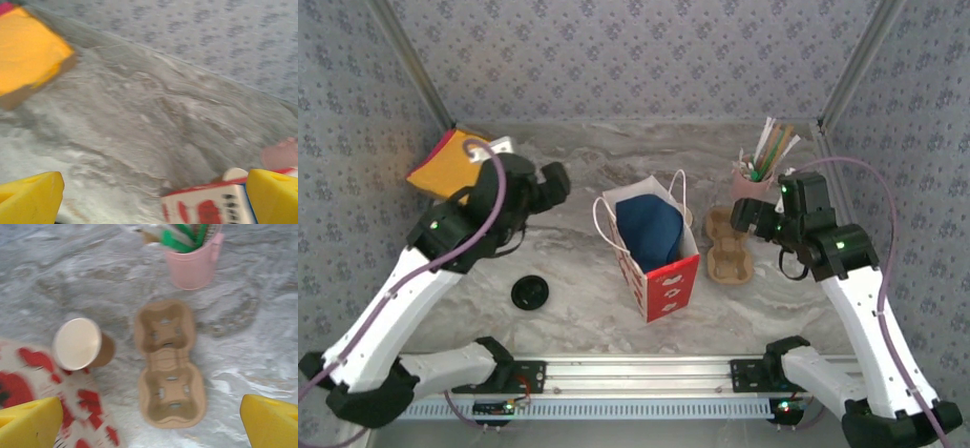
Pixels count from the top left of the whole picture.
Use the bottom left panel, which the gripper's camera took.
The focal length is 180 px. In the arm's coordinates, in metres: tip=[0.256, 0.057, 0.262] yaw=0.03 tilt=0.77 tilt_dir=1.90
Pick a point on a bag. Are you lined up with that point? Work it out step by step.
Bag: at (23, 380)
Where the gripper would land if it went straight down: (189, 394)
Gap right in the picture ~ -0.182 m
Gap up in the picture ~ 0.021 m
Picture right, in the arm's axes = (cos(yaw), sin(yaw)) = (cos(0.03), sin(0.03)) = (1.000, 0.030)
Picture up, in the arm's axes = (-sin(yaw), cos(yaw)) = (-0.030, 1.000)
Move = gap right * picture right + gap up * picture up = -0.182 * (1.000, 0.030) + 0.021 * (-0.030, 1.000) = (-0.183, 0.016) m
Target = tip + move = (0.256, 0.057) + (-0.183, 0.016) = (0.073, 0.073) m
Distance to move = sqrt((-0.183)**2 + 0.016**2) = 0.184 m
Lined up (within 0.02 m)? 0.184 >= 0.02, so no
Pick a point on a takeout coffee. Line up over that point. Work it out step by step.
Takeout coffee: at (80, 344)
Where the gripper would land if it went straight down: (189, 394)
Gap right in the picture ~ -0.203 m
Gap up in the picture ~ 0.097 m
Picture right, in the arm's axes = (cos(yaw), sin(yaw)) = (cos(0.03), sin(0.03)) = (1.000, 0.030)
Picture up, in the arm's axes = (-sin(yaw), cos(yaw)) = (-0.030, 1.000)
Move = gap right * picture right + gap up * picture up = -0.203 * (1.000, 0.030) + 0.097 * (-0.030, 1.000) = (-0.206, 0.091) m
Target = tip + move = (0.256, 0.057) + (-0.206, 0.091) = (0.050, 0.148) m
Distance to move = sqrt((-0.206)**2 + 0.091**2) = 0.225 m
Lined up before the move (within 0.02 m)? 0.225 >= 0.02, so no
